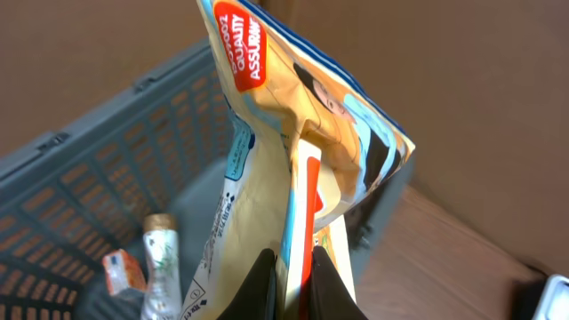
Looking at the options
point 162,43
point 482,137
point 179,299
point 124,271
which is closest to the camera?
point 124,271

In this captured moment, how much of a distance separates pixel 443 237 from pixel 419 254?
78 millimetres

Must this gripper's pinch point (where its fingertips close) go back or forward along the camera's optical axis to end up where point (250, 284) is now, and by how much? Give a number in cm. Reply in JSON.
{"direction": "back", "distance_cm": 2.7}

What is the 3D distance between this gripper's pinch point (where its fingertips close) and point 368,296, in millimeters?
495

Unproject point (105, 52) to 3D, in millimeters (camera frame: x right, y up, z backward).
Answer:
(-340, 204, -537)

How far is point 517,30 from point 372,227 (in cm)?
35.7

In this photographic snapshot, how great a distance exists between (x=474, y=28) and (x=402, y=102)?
6.78 inches

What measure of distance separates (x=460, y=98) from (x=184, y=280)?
54.5cm

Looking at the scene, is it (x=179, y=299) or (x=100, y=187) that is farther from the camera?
(x=179, y=299)

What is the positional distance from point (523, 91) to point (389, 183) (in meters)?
0.30

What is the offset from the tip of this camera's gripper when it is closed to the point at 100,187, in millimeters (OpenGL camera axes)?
(-216, 3, -238)

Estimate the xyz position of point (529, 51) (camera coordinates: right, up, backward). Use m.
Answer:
(0.339, 0.153, -0.398)

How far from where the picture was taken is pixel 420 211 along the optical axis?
2.099 feet

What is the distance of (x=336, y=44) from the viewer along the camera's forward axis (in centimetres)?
57.7

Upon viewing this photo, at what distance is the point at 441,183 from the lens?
24.58 inches

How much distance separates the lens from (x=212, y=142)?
511mm

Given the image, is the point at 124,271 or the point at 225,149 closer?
the point at 124,271

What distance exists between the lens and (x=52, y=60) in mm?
478

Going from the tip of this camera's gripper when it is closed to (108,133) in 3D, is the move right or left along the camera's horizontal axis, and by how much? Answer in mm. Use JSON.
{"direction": "left", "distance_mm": 187}

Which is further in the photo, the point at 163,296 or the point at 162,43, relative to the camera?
the point at 162,43

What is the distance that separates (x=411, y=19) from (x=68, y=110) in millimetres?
646

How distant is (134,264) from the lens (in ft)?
1.32

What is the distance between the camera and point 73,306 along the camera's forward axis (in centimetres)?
38.7

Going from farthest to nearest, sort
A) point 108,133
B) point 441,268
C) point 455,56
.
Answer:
point 441,268
point 455,56
point 108,133

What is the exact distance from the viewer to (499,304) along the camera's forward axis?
559 millimetres

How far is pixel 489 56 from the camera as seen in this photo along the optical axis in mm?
430

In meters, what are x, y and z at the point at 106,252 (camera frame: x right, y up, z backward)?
(-0.258, -0.131, -0.410)
